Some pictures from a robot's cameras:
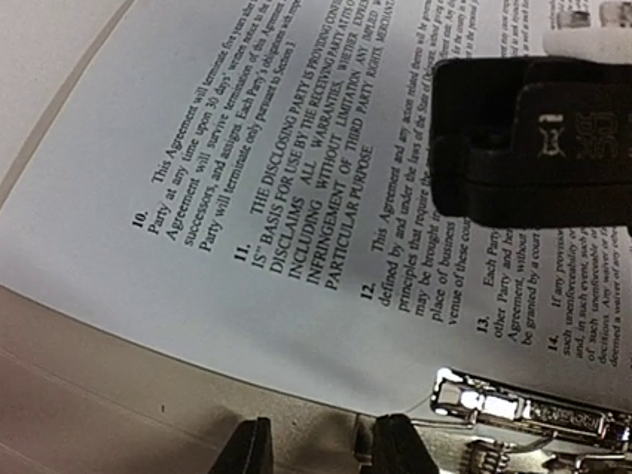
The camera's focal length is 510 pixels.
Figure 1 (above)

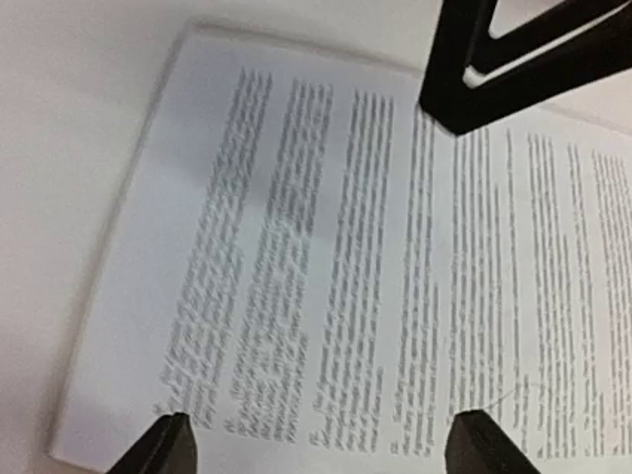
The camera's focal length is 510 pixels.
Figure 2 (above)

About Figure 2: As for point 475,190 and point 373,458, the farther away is point 475,190.
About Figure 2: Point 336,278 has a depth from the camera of 196 mm.
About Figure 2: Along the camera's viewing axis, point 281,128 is 220 mm out.
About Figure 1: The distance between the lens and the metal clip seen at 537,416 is 114 mm.
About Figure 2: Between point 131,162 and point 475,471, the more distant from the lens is point 131,162.
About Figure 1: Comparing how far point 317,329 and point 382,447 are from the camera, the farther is point 317,329.
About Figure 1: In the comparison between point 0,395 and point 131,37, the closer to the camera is point 0,395.
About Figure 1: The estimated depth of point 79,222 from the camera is 115 mm.
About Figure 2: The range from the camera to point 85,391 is 164 mm.
